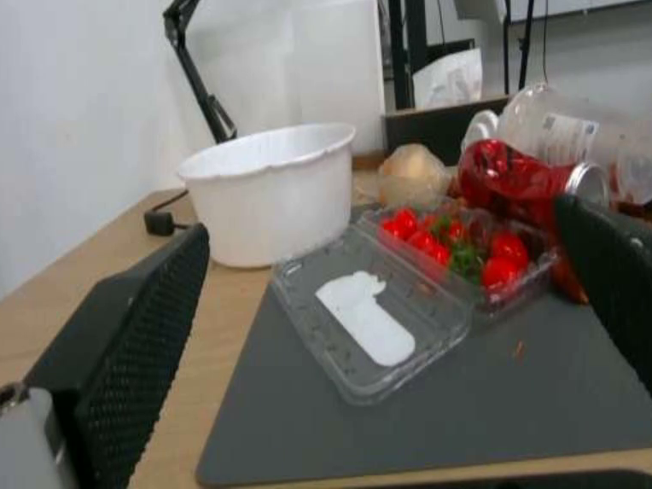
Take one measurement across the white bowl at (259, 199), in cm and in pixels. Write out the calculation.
Actual span ≈ 18.4 cm
Endpoints: (199, 218), (351, 172)
Apparent span = sqrt((351 - 199)^2 + (218 - 172)^2) = 159 px
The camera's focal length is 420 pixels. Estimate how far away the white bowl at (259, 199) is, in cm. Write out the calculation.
Depth = focal length * actual span / apparent span = 420 * 18.4 / 159 = 48.6 cm
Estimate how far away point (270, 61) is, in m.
0.801
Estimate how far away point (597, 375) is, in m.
0.271
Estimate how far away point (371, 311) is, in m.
0.363
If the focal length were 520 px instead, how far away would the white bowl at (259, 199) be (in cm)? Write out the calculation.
Depth = focal length * actual span / apparent span = 520 * 18.4 / 159 = 60.2 cm
